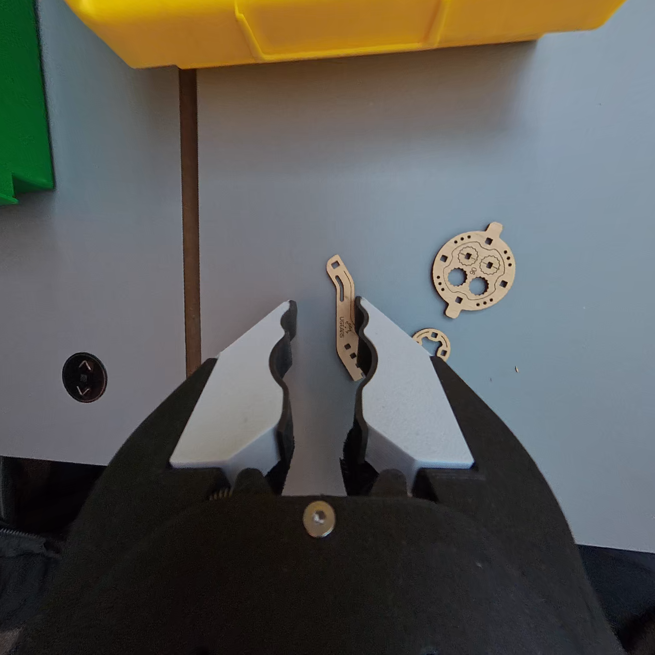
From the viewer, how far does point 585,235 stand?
13.9 cm

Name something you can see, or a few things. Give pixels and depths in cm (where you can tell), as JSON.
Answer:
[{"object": "yellow bin", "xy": [318, 29], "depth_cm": 11.0}, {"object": "grey table", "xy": [390, 159], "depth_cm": 14.7}, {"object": "thin curved wooden strip", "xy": [341, 315], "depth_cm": 15.5}, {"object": "green bin", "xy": [21, 106], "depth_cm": 16.2}, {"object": "small wooden ring", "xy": [433, 336]}]

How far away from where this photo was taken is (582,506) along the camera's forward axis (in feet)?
0.494

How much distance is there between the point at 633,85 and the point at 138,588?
9.82 inches

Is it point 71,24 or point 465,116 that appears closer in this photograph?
point 465,116

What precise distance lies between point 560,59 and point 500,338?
5.43 inches

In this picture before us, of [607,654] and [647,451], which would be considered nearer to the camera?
[607,654]

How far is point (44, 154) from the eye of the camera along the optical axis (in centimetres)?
17.4

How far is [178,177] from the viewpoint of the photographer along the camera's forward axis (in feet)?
0.559

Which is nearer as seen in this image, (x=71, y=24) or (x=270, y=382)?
(x=270, y=382)

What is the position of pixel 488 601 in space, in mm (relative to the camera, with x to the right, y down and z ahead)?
(24, 41, 41)

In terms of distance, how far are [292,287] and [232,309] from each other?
0.039 m

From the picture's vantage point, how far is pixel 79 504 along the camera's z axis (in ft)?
1.510

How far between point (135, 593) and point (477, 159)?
0.194 meters

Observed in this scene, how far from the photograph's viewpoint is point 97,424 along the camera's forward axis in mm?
193

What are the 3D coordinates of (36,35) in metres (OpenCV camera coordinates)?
(-0.182, -0.183, 0.172)

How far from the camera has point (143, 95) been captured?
0.168m

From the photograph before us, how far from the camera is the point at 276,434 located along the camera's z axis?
70 mm
